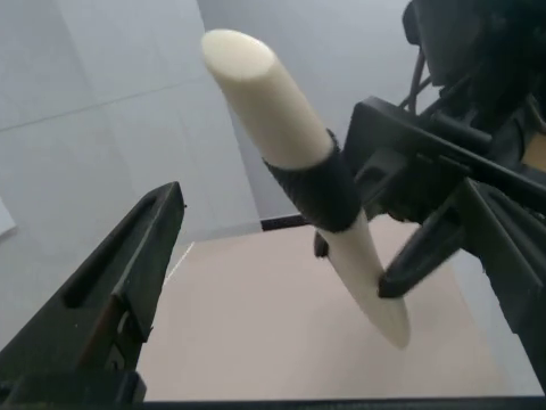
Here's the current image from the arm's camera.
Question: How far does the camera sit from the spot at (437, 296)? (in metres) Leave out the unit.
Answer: 0.605

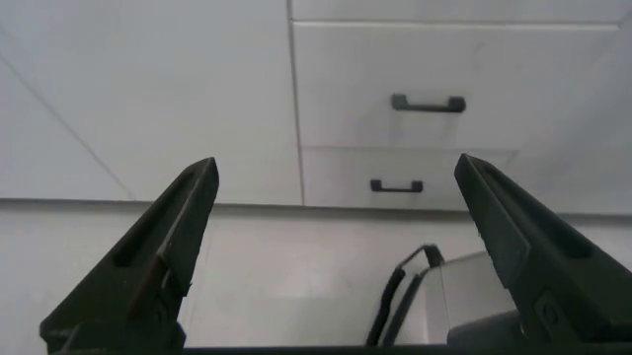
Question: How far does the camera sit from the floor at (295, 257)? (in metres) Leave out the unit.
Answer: 0.766

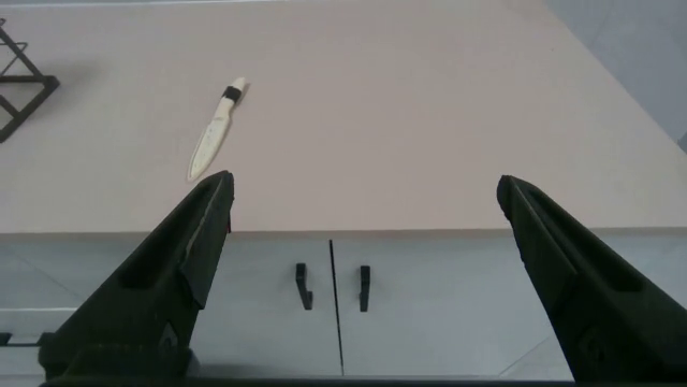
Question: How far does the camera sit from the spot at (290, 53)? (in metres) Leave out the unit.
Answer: 0.588

